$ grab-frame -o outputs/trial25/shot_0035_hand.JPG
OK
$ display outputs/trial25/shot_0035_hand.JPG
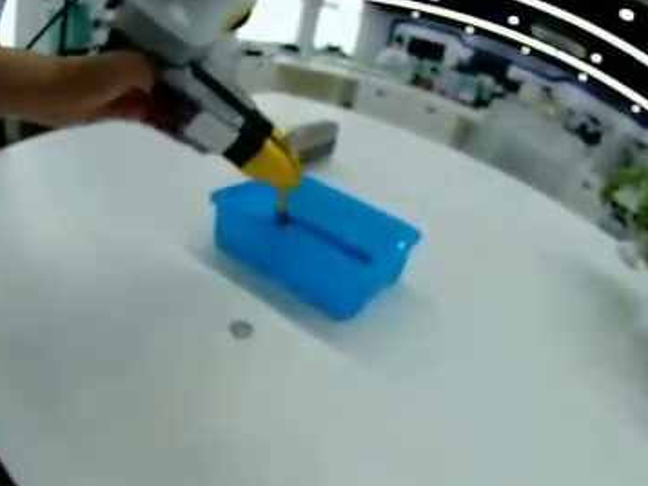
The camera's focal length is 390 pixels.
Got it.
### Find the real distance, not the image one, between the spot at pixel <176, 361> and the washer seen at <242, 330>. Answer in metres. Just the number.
0.055

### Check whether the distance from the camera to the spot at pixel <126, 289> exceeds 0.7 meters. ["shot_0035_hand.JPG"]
no

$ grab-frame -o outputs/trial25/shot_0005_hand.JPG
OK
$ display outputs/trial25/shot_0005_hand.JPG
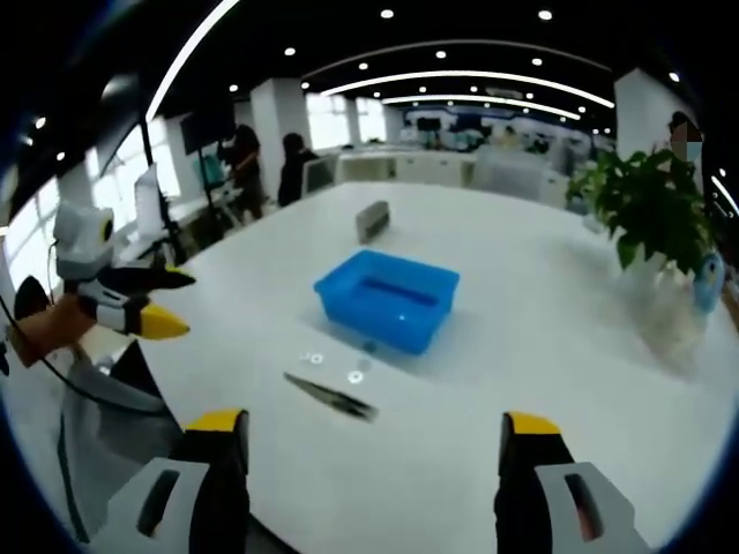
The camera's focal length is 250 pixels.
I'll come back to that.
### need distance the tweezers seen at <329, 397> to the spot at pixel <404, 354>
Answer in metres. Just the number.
0.102

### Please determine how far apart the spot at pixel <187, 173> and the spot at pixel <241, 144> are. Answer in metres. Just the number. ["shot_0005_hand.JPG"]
1.591

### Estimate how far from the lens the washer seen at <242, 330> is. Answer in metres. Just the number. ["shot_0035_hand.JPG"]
0.271

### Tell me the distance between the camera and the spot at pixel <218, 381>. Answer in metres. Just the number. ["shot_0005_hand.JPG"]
0.264

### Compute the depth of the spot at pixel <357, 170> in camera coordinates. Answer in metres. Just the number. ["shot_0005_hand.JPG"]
3.192

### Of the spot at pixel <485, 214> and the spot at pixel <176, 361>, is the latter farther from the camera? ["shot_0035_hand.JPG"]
no

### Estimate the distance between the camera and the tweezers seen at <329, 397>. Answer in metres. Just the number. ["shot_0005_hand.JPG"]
0.245

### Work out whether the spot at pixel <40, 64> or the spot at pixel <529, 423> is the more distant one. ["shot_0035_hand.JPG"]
spot at pixel <529, 423>

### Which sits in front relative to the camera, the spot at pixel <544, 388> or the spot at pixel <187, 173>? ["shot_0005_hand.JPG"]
spot at pixel <544, 388>

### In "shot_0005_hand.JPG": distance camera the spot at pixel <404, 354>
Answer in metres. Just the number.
0.285

